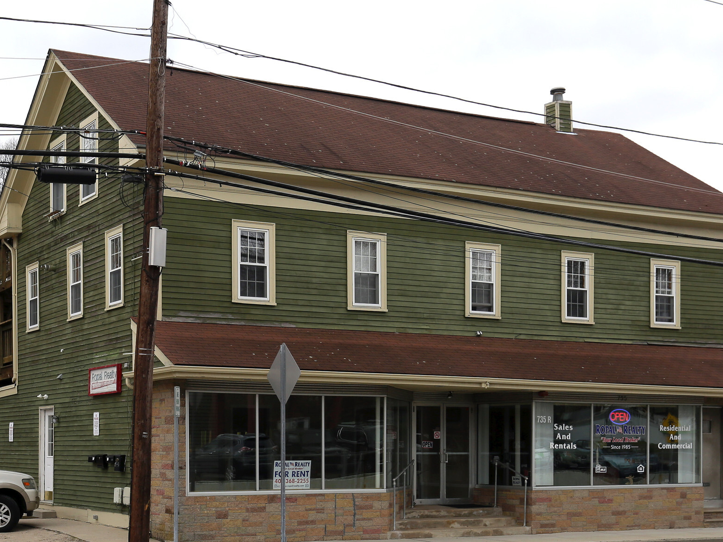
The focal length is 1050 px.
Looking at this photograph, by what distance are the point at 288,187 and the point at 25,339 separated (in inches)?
492

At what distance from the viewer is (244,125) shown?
22054 mm

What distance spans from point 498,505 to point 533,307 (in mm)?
4431

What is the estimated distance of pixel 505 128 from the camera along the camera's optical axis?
28207mm

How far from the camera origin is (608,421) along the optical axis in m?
21.9

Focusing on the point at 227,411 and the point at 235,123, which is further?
the point at 235,123

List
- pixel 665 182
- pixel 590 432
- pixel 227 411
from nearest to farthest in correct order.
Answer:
pixel 227 411 → pixel 590 432 → pixel 665 182

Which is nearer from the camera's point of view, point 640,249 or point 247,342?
point 247,342

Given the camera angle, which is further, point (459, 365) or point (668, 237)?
point (668, 237)

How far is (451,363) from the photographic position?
2038 centimetres

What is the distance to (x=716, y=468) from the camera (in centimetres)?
2401

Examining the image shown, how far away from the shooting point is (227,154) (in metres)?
19.5

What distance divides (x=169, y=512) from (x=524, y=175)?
11.3m

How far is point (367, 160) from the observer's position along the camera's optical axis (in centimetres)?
2192

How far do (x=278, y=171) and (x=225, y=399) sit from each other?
15.2 feet

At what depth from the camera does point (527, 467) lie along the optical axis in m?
21.1

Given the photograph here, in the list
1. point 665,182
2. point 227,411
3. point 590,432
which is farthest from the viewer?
point 665,182

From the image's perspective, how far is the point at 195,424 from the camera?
1815 centimetres

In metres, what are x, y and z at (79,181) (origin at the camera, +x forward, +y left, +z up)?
(15.87, 4.23, 1.34)

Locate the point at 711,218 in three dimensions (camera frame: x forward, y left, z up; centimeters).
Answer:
(2478, -822, 123)

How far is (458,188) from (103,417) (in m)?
8.72

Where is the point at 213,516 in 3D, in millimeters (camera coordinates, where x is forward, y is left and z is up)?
(17904, 2532, -4195)

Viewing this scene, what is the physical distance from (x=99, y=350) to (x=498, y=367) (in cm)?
813
